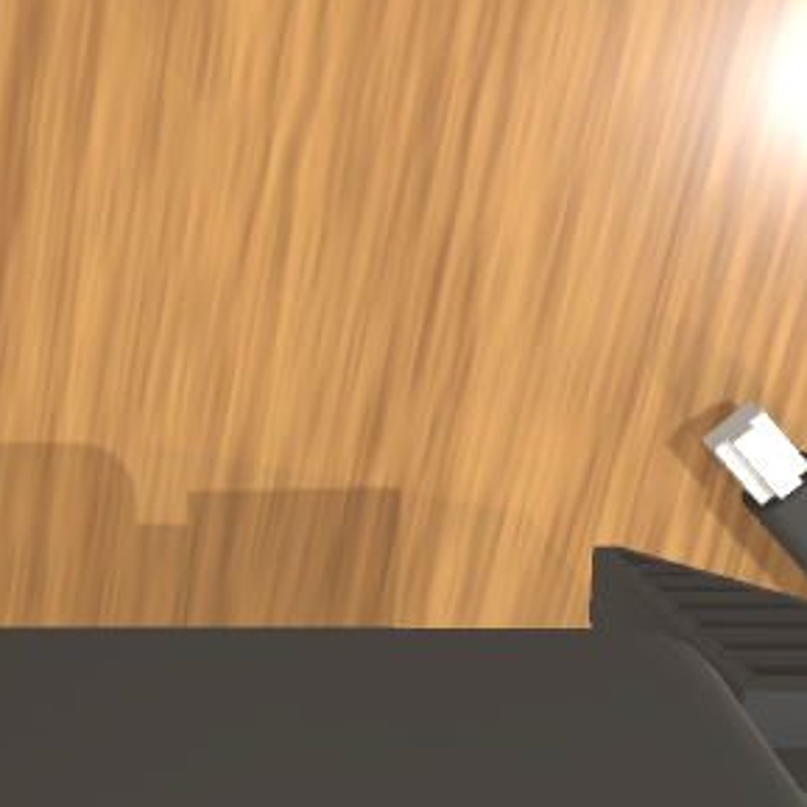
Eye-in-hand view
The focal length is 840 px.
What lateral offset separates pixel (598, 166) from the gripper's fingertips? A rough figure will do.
6 centimeters to the right
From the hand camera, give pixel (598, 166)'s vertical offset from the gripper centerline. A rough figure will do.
6 centimeters up
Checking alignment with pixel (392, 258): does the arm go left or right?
right
